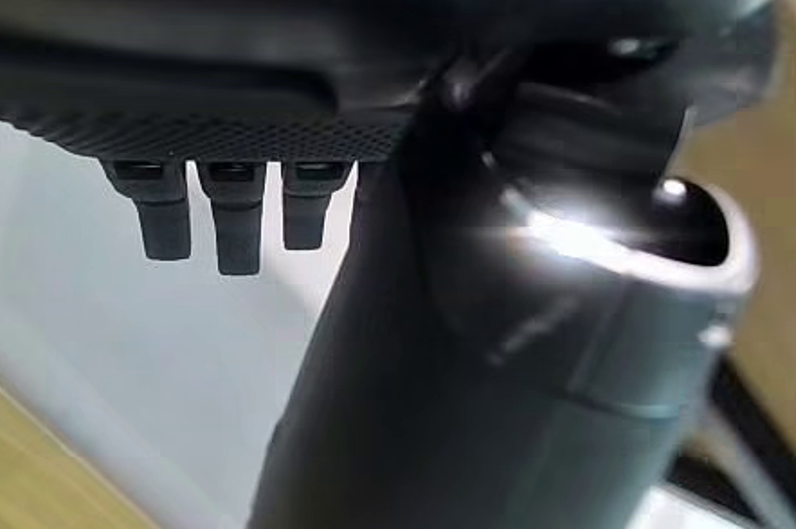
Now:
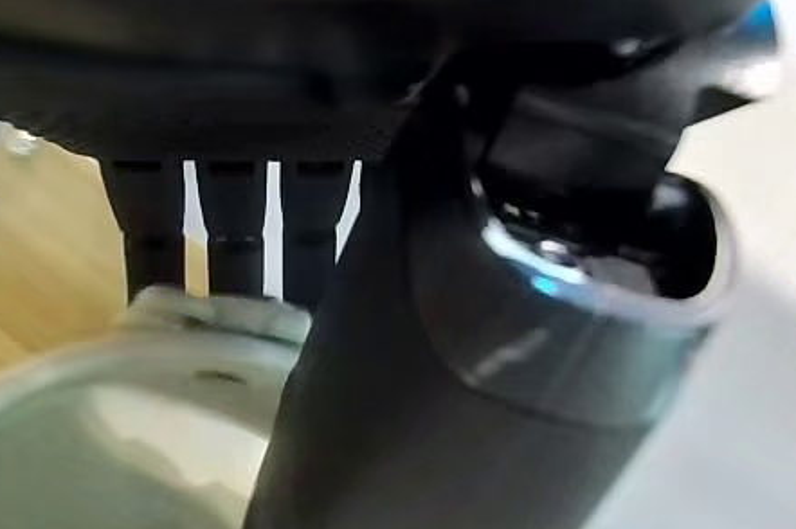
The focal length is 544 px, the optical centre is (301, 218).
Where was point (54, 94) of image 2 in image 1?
on the gripper
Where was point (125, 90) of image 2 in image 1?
on the gripper
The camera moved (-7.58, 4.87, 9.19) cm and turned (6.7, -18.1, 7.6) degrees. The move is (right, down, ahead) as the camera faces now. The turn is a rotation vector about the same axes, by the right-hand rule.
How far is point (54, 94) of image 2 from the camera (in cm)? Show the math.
Match in image 1: it moves with the camera, so can't triangulate
Depth by eye ≈ 6.4 cm
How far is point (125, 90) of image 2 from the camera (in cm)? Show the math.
Match in image 1: it moves with the camera, so can't triangulate
Depth by eye ≈ 6.3 cm
